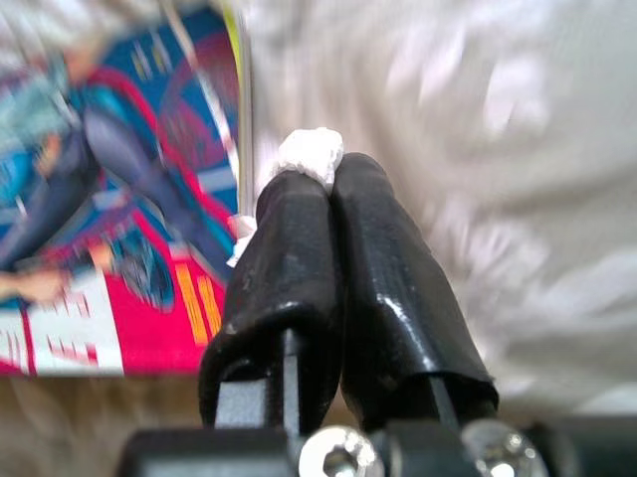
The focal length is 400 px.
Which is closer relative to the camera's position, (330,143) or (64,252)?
(330,143)

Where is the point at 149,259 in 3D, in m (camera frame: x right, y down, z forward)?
(-0.074, 0.011, 0.178)

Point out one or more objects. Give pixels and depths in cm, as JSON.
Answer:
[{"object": "small white scrap", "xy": [311, 151], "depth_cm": 8.8}]

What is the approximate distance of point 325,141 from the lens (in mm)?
93

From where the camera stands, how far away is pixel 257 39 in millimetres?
161

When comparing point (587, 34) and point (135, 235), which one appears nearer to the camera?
point (587, 34)

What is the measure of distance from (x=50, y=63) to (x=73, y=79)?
17 millimetres

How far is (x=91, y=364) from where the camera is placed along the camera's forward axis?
18.5cm

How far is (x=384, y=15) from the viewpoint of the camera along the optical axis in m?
0.14

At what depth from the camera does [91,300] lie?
18.8 centimetres

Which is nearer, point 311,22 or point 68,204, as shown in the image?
point 311,22

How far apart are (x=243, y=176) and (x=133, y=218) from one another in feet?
0.18

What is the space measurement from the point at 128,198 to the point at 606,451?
0.18 meters

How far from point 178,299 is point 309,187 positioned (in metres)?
0.11

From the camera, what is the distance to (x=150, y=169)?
0.17 m

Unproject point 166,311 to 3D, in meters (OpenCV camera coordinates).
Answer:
(-0.064, 0.033, 0.172)

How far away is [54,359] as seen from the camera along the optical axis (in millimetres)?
184

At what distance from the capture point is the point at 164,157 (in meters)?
0.17
